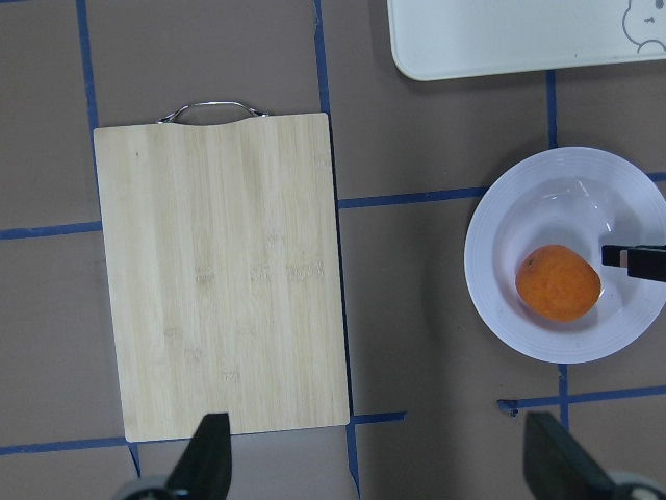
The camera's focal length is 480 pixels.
From the middle of the image, which direction, left or right, should a sideways sweep go so that it reaches the border having never met the round plate at (581,198)?
A. right B. left
B

Which would need a smaller patch of clear table to be put down, the orange at (558,283) or the bamboo cutting board at (221,234)?
A. the bamboo cutting board B. the orange
B

Pick true or false: the bamboo cutting board at (221,234) would be the shorter one if set beside the orange at (558,283).
A. false B. true
A

If you had to point to where the orange at (558,283) is, would you point right or left of centre?
A. left B. right
B

